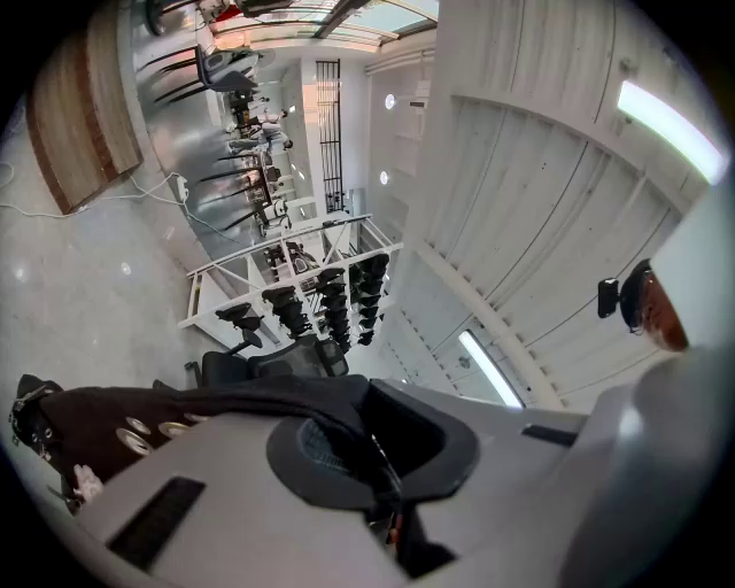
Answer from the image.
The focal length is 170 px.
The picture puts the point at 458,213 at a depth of 1.9 meters.
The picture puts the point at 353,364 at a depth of 5.9 meters.
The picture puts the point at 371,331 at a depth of 2.8 meters.
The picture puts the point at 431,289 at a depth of 2.9 meters.
